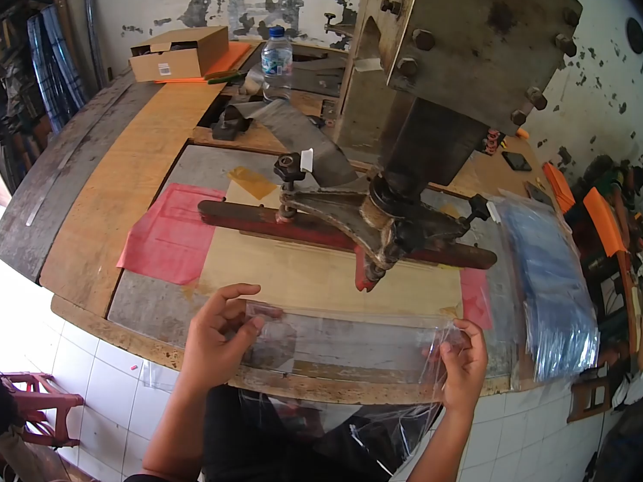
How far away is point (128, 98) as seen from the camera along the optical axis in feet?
1.939

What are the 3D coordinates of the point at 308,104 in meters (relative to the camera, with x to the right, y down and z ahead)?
(-0.027, -0.351, 0.621)

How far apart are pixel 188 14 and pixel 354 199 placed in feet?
5.491

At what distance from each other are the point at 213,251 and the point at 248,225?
91 millimetres

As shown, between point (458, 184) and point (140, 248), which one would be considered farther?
point (458, 184)

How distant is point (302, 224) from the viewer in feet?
1.152

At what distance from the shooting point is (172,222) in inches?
15.85

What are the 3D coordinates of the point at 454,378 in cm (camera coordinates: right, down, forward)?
(19.2, 19.3, 30.4)

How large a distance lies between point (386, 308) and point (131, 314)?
395mm

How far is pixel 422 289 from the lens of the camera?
0.421 metres

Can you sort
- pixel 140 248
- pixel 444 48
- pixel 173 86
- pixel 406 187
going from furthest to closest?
pixel 173 86 → pixel 140 248 → pixel 406 187 → pixel 444 48

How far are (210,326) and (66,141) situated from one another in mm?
735

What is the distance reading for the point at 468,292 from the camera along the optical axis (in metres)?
0.439

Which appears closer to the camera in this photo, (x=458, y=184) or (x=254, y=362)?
(x=254, y=362)

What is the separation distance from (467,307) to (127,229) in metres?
0.629

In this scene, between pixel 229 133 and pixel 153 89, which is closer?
pixel 229 133

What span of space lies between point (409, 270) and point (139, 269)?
44.7 cm

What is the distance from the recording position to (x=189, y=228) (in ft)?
1.330

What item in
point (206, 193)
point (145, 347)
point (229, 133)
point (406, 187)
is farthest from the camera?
point (229, 133)

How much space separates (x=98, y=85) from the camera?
3.640ft

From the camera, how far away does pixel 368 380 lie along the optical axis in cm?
34.4

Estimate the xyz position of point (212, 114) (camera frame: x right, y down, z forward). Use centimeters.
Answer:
(-27.0, -32.1, 57.5)

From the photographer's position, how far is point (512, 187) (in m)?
0.632
